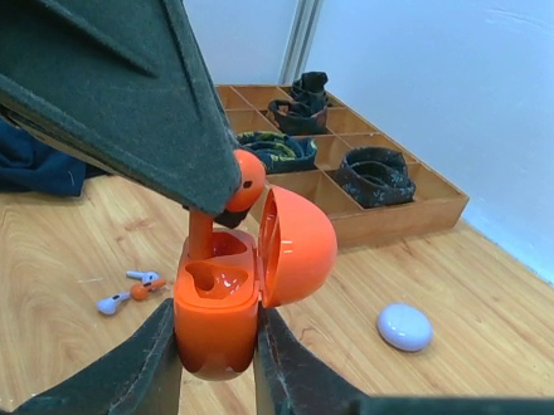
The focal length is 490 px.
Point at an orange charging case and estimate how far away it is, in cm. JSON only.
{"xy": [239, 271], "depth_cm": 12.4}
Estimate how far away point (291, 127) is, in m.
0.650
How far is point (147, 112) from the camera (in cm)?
11.5
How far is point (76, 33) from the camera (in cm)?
11.5
